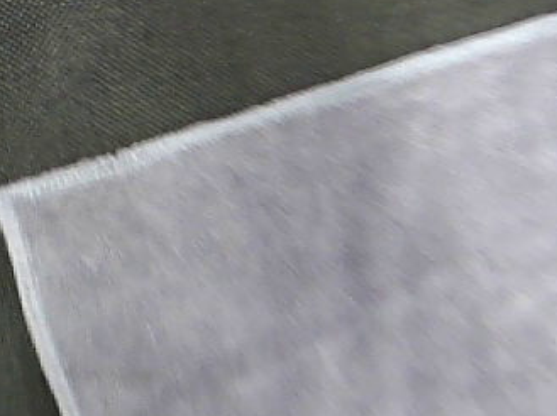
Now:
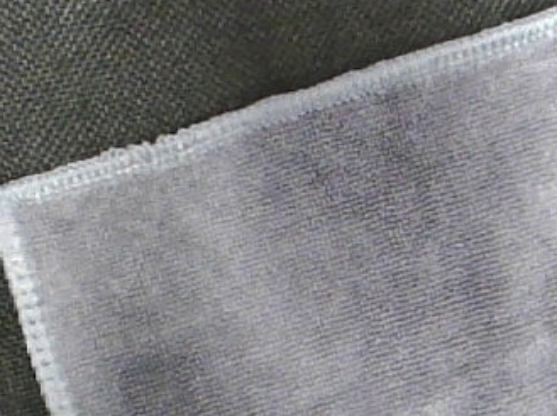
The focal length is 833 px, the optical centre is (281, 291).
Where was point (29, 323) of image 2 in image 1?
[24, 288]
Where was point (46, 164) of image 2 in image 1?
[37, 171]
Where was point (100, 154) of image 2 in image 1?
[77, 163]
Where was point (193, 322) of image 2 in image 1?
[146, 287]
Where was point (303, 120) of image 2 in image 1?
[224, 141]
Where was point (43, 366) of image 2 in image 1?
[33, 320]
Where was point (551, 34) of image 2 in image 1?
[399, 81]
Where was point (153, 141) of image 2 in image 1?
[115, 154]
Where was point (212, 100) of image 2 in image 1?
[157, 128]
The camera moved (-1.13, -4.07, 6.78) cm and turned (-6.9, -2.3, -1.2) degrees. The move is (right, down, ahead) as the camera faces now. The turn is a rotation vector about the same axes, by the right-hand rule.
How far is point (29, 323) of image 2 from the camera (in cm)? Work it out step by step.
Match in image 1: (24, 288)
Lens distortion: small
With the camera's turn undone = (24, 288) rotated by (6.9, 2.3, 1.2) degrees = (59, 183)
Disparity in y = 183 - 323 = -140 px
Pixels from centre = 183 - 291 = -108 px
Depth = (focal length * move down - pixels from centre * move ahead) / disparity = (833 * (-4.07) - (-108) * 6.78) / (-140) = (-3390.31 - (-732.24)) / (-140) = -2658.07 / (-140) = 19.0 cm
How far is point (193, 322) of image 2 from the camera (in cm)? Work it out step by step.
Match in image 1: (146, 287)
Lens distortion: small
With the camera's turn undone = (146, 287) rotated by (6.9, 2.3, 1.2) degrees = (180, 184)
Disparity in y = 184 - 322 = -138 px
Pixels from centre = 184 - 291 = -107 px
Depth = (focal length * move down - pixels from centre * move ahead) / disparity = (833 * (-4.07) - (-107) * 6.78) / (-138) = (-3390.31 - (-725.46)) / (-138) = -2664.85 / (-138) = 19.3 cm
